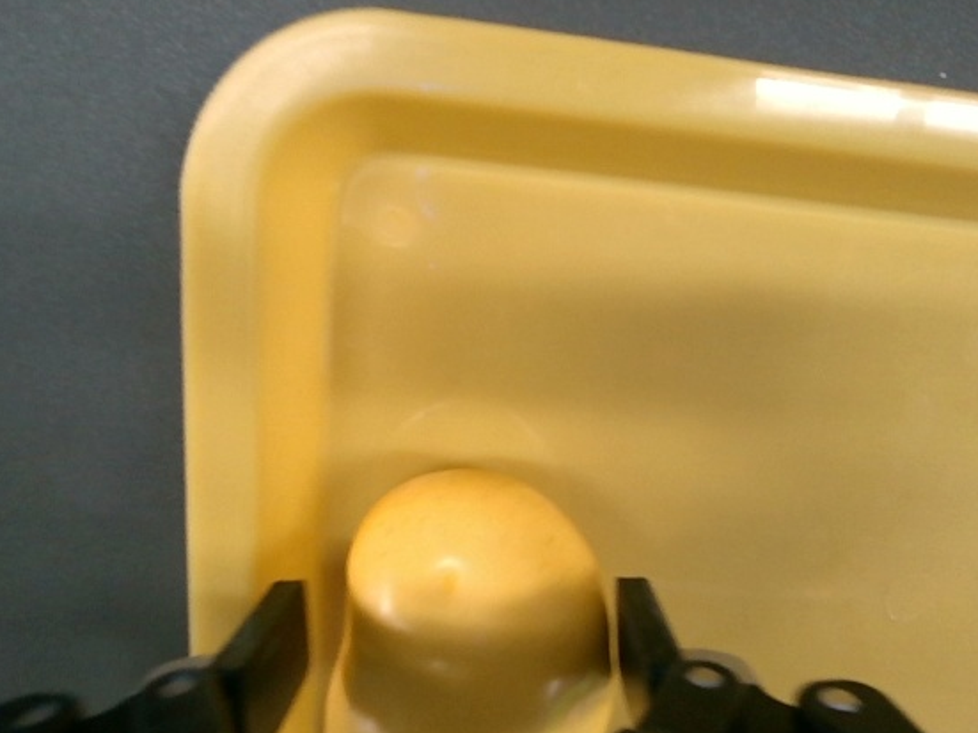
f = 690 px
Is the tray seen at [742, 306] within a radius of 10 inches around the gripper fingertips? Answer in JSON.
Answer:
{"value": true}
